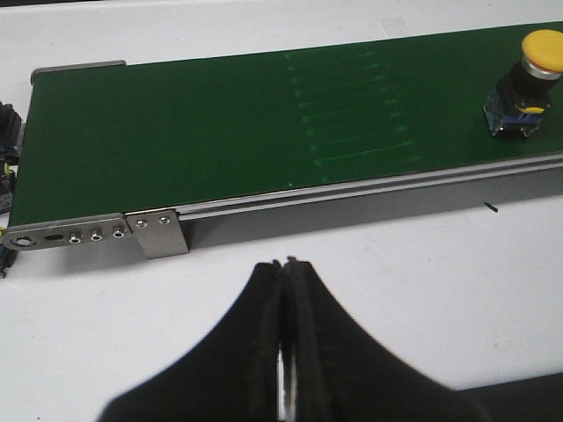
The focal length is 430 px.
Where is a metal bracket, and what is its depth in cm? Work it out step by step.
Pixel: (157, 230)
Edges: (135, 236), (180, 229)
Span in the image = √((180 − 135)² + (236 − 229)²) = 46 px
True span ≈ 3.3 cm
Distance = focal length × true span ÷ span in the image = 430 × 3.3 ÷ 46 = 30.8 cm
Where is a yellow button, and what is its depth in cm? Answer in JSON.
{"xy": [542, 46], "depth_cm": 29.4}
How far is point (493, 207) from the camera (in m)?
0.393
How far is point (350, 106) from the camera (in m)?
0.358
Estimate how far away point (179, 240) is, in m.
0.336
